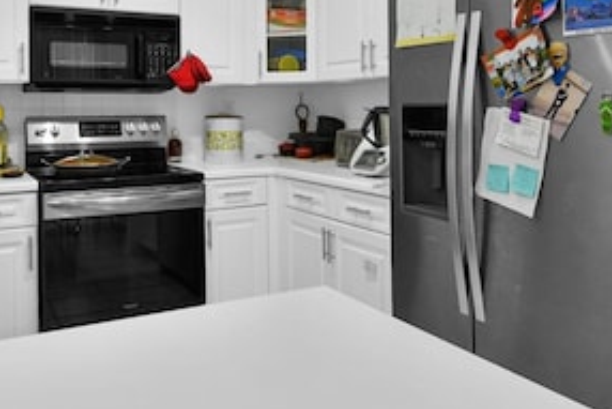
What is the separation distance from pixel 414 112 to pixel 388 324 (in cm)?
167

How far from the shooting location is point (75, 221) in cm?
276

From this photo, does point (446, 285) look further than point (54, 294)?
No

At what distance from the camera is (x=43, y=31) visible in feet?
9.39

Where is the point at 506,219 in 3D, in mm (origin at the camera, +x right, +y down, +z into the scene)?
(581, 31, 1952)

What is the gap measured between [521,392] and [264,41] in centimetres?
310

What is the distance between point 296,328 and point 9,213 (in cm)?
231

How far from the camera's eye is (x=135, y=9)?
3.07 meters

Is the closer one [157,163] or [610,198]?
[610,198]

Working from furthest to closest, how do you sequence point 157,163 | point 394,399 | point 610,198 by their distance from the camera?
point 157,163 → point 610,198 → point 394,399

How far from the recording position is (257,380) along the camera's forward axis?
0.55 metres

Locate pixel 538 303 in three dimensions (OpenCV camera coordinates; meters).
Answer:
(0.64, 0.26, 1.91)

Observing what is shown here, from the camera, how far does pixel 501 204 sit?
1944 mm

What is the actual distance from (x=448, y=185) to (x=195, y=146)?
1.97 metres

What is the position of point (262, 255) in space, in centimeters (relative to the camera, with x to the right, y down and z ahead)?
(-24, 24, 329)

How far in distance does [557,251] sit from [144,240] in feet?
5.99

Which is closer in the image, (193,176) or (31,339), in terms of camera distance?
(31,339)

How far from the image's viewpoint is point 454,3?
79.4 inches

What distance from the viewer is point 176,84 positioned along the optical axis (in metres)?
3.15

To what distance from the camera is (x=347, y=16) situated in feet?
10.2

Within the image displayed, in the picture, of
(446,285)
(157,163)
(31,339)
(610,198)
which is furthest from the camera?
(157,163)

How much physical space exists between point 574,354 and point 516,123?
64cm

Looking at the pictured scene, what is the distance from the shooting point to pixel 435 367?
587 millimetres
